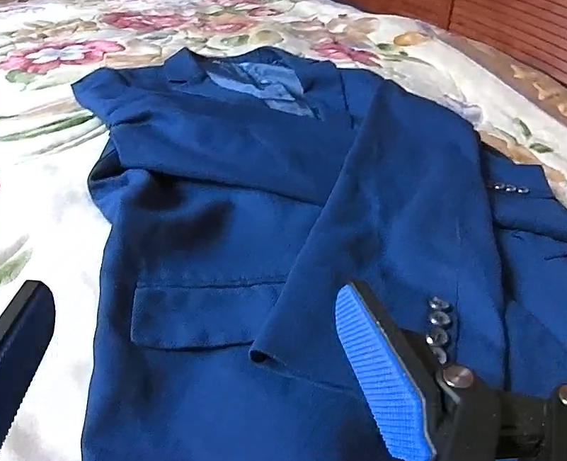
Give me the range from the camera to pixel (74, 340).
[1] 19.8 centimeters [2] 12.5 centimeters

[1]

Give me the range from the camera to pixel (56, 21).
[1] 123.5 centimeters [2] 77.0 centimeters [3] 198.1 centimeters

[2]

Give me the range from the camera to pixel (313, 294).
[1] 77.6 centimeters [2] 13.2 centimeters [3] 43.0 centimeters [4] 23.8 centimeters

[4]

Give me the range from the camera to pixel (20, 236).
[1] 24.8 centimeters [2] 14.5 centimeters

[1]

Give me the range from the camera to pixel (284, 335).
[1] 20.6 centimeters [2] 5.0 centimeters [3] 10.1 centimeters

[1]

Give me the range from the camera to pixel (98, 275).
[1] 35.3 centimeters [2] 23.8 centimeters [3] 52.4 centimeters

[2]

